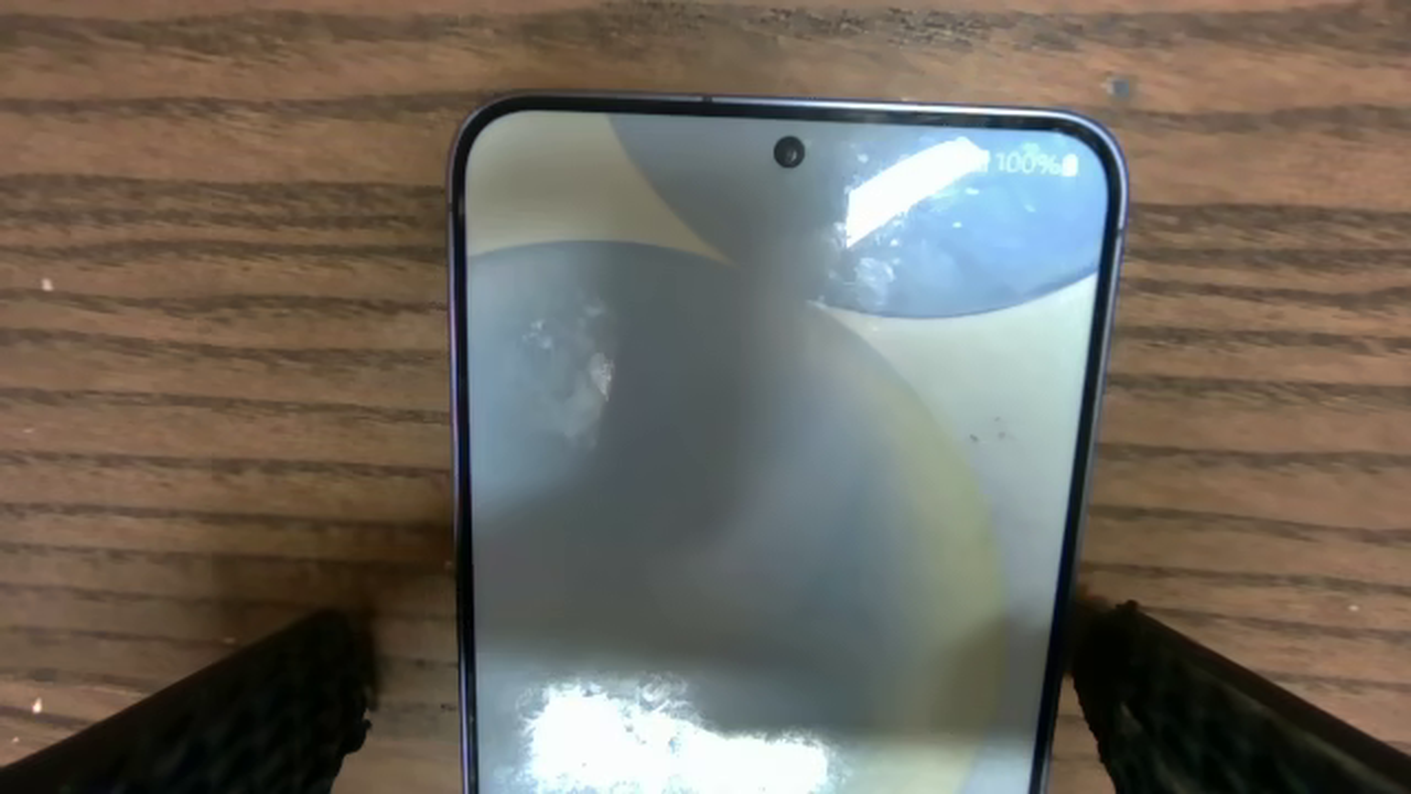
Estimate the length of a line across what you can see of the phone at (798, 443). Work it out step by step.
Actual size ≈ 7.6 cm
Endpoints: (455, 443), (1094, 443)
Size in the image = 1094 - 455 = 639 px
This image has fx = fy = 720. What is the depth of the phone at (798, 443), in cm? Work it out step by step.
Depth = focal length * actual size / size in the image = 720 * 7.6 / 639 = 8.6 cm
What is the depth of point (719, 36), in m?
0.08
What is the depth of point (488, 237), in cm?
8.0
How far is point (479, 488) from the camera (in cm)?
8.6
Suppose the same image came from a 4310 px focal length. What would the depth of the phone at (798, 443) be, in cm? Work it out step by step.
Depth = focal length * actual size / size in the image = 4310 * 7.6 / 639 = 51.3 cm
